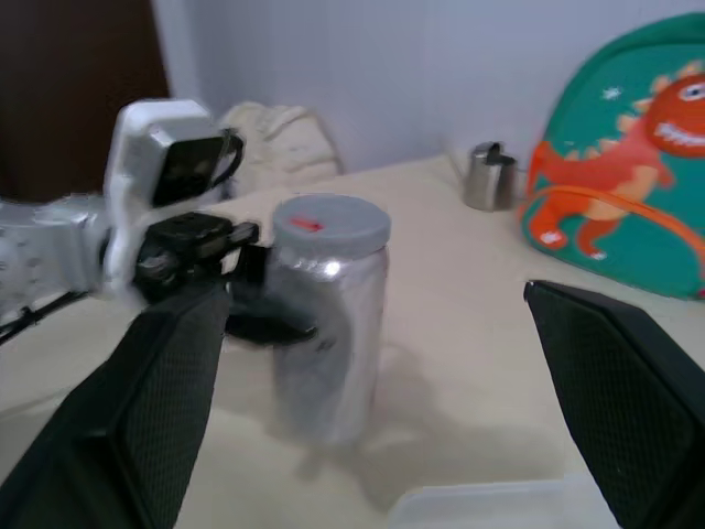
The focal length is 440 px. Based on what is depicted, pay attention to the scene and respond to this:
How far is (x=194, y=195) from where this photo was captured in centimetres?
24.1

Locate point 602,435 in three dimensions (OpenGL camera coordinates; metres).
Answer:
(0.044, -0.029, -0.074)

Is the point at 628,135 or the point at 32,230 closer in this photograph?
the point at 32,230

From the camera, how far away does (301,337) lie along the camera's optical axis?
8.77 inches

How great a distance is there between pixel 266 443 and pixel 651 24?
54.1cm

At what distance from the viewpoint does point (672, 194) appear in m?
0.42

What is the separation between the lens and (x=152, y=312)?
0.253 ft

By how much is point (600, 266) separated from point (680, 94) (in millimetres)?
185

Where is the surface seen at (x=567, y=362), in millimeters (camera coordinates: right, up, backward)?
(43, -19, -85)

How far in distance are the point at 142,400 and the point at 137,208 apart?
18.6 centimetres

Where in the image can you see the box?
(486, 504)

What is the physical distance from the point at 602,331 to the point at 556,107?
52.7 cm

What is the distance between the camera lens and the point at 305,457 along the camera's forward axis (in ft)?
0.95

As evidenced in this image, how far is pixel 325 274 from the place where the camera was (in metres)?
0.21

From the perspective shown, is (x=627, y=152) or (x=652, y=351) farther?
(x=627, y=152)

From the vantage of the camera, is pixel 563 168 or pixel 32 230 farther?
pixel 563 168

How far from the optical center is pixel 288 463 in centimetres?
28.6

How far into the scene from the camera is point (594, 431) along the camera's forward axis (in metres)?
0.08
